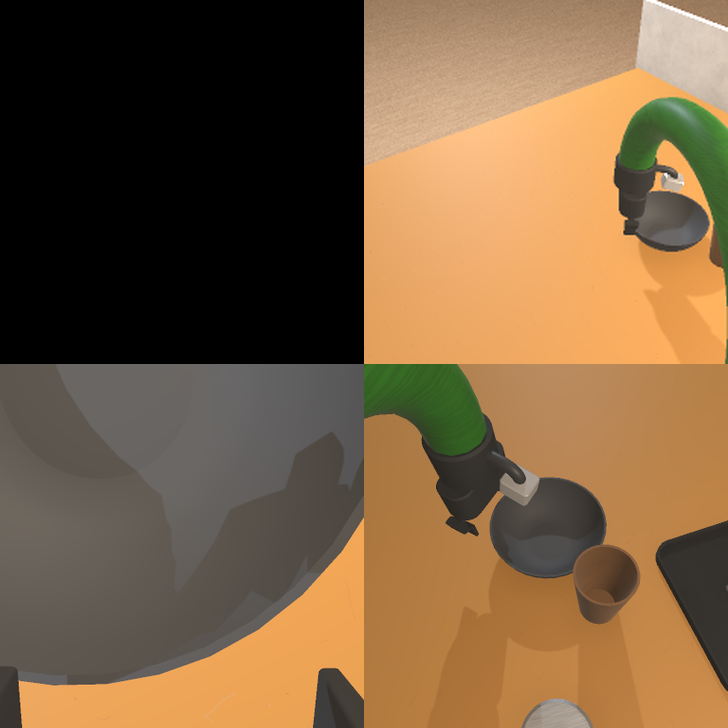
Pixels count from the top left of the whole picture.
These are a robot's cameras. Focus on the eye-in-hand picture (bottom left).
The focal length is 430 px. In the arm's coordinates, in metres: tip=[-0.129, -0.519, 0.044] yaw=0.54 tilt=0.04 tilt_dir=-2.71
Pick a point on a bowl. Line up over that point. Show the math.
Bowl: pixel (97, 482)
Spot straight below the gripper: (175, 601)
Offset right in the image ≈ -0.029 m
Offset up in the image ≈ 0.047 m
Image right, in the arm's axes = (cos(yaw), sin(yaw)) = (cos(0.54), sin(0.54)) = (0.858, 0.514)
Image up, in the arm's axes = (-sin(yaw), cos(yaw)) = (-0.514, 0.858)
Move = offset right × image right + offset up × image up = -0.029 × (0.858, 0.514) + 0.047 × (-0.514, 0.858) = (-0.049, 0.025) m
New position = tip + move = (-0.129, -0.519) + (-0.049, 0.025) = (-0.178, -0.494) m
Length of the move = √((-0.049)² + 0.025²) = 0.055 m
Lined up already (within 0.02 m)? 0.055 ≥ 0.02, so no
